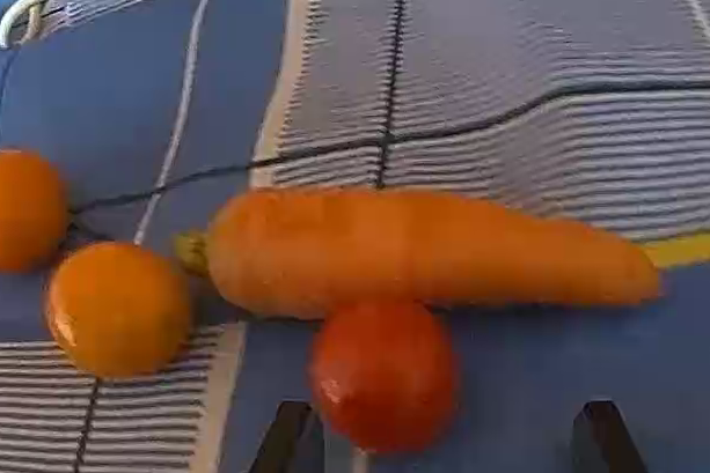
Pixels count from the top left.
Check whether the small red tomato measures more than 0.5 in from side to side. Reply YES or NO.
YES.

Give the depth of the small red tomato relative to the camera. A rough figure will do. Reply in plain English.
Looks like 5 in.

